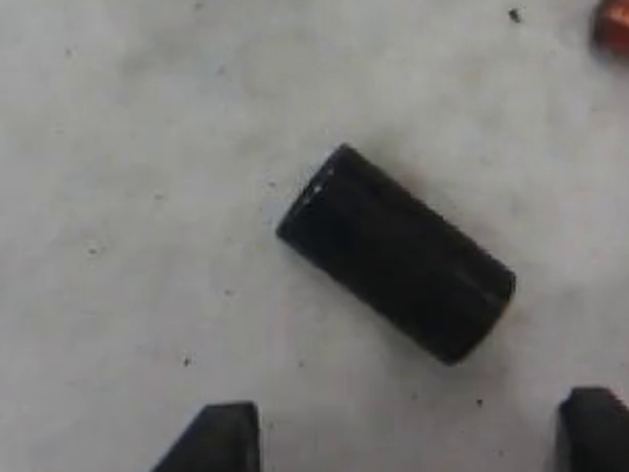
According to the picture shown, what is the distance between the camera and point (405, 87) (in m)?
0.15

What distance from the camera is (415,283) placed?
0.14 metres

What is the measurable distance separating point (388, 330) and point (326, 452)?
2.3 cm

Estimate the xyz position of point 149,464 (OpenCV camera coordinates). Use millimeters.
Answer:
(-26, 36, 168)

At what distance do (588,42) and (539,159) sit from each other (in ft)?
0.06

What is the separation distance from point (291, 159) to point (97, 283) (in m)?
0.04

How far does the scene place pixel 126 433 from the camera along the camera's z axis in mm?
167

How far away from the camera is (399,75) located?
0.15 meters

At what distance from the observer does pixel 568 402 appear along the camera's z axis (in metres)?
0.11

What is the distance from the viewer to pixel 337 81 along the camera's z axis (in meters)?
0.15

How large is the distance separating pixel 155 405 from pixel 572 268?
0.07 m

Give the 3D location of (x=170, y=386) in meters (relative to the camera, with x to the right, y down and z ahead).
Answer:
(-0.023, 0.024, 0.165)

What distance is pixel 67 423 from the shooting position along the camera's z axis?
0.549 ft

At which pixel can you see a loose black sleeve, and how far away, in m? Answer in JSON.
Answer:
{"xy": [394, 252], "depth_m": 0.145}

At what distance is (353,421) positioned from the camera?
165mm
